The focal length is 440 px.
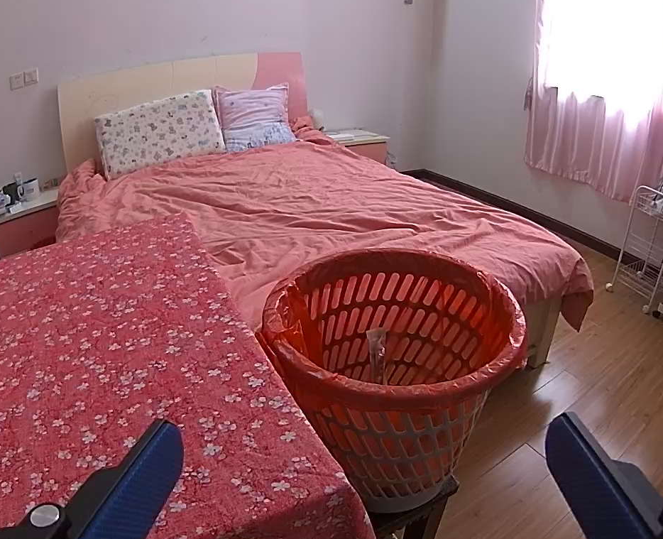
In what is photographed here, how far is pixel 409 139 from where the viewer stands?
129.17 inches

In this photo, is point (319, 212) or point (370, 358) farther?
point (319, 212)

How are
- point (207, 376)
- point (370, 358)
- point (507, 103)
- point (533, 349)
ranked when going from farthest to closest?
point (507, 103) → point (533, 349) → point (370, 358) → point (207, 376)

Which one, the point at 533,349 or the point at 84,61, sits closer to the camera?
the point at 533,349

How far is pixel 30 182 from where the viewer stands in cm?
191.7

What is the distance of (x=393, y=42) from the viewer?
285.5cm

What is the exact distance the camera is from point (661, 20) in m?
1.455

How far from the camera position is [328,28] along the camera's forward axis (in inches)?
101.66

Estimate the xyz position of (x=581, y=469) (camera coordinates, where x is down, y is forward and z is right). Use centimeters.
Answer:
(4.5, 8.0, 5.6)

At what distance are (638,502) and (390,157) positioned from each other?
3.334m

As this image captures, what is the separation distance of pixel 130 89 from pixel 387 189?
1.534 m

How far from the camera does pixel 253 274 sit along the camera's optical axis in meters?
1.019

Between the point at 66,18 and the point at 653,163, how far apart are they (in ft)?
10.401

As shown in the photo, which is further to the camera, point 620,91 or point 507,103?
point 507,103

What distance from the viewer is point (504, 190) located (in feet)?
9.175

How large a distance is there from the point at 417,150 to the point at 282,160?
1639 millimetres

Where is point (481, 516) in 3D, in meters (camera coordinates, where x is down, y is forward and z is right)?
(0.593, 0.888, 0.353)

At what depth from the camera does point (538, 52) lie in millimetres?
2202

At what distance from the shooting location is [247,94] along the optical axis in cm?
234.9

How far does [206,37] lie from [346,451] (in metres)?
2.511

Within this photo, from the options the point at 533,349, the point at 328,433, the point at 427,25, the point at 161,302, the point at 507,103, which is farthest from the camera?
the point at 427,25

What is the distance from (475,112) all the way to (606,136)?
1.053m

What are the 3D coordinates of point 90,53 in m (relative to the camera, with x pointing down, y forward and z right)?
(-1.194, 1.932, -1.340)
